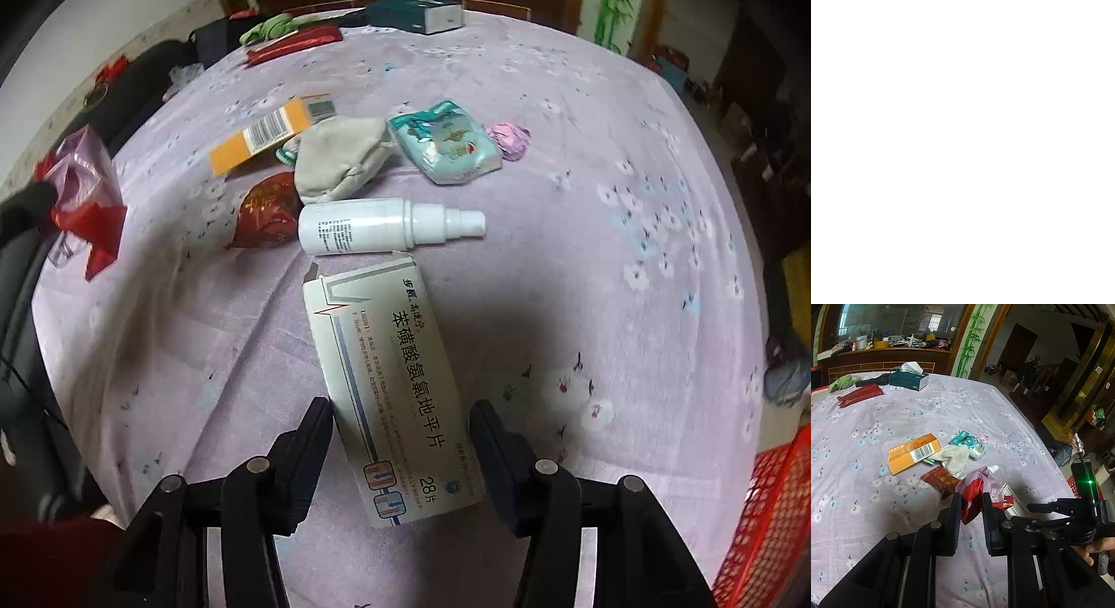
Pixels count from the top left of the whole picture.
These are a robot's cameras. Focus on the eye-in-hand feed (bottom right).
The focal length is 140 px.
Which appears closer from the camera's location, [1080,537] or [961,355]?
[1080,537]

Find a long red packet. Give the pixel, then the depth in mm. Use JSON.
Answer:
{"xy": [860, 394], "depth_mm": 370}

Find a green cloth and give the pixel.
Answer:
[843, 382]

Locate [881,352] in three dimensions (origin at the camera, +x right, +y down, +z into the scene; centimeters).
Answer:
(-59.9, -74.0, 70.1)

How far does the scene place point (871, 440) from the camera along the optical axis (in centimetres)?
28.5

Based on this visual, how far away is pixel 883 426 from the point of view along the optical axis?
1.064 feet

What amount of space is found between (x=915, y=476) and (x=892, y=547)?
0.702ft

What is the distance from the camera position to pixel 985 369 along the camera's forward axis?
12.633 feet

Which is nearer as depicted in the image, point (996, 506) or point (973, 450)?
point (996, 506)

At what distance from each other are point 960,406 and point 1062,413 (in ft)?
6.374

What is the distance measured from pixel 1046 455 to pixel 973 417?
27.6 centimetres

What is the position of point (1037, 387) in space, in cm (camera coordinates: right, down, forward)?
(177.0, -167.1, 284.8)

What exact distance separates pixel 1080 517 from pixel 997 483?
0.130 m

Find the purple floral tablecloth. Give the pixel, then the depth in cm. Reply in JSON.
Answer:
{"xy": [855, 444], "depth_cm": 26.4}

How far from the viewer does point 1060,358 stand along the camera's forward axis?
306.8 cm

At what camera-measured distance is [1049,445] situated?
75.86 inches

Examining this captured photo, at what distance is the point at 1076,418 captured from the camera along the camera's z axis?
61.77 inches

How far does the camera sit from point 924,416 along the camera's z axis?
0.393 meters

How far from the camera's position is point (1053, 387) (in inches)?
102.56

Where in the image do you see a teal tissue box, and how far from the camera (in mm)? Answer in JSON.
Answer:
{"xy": [909, 379], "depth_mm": 459}

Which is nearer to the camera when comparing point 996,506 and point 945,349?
point 996,506
